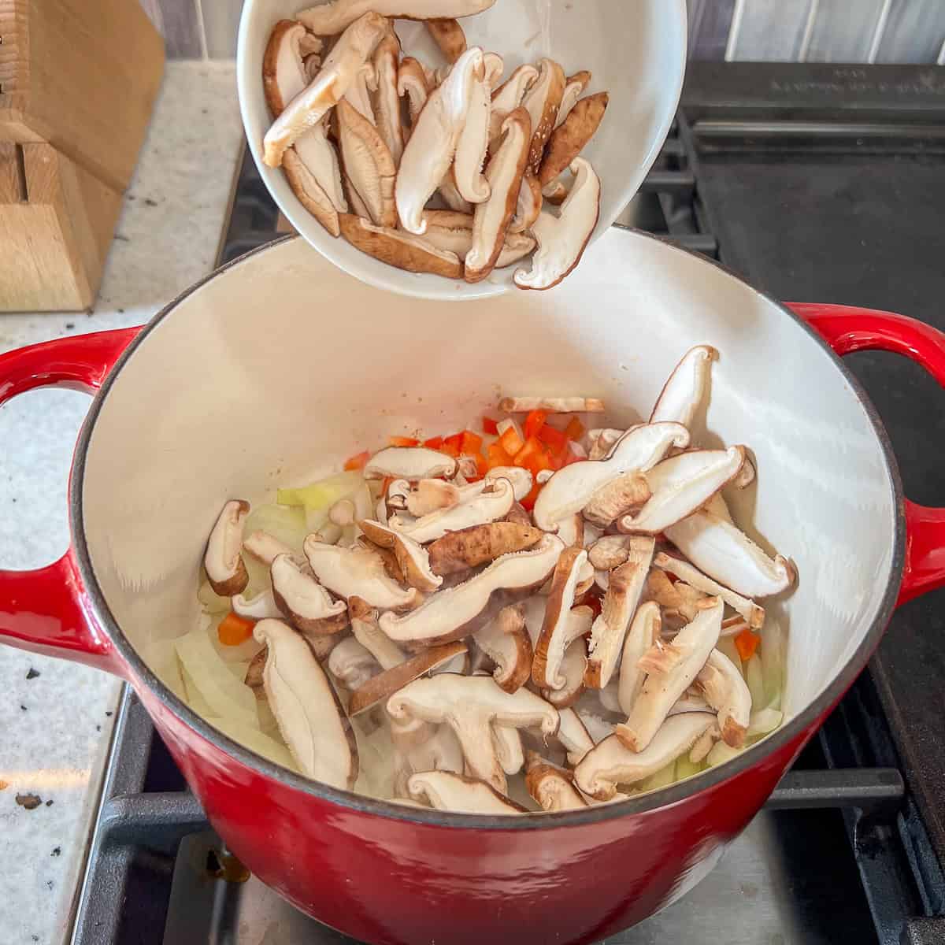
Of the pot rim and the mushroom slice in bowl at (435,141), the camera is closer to the pot rim.
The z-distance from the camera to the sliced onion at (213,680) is 19 inches.
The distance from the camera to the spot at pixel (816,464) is 19 inches.
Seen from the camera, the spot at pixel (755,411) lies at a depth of 20 inches.
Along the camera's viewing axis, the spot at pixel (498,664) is 19 inches out.
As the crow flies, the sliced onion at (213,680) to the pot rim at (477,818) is 6 inches.
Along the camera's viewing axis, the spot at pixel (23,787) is 18 inches out.
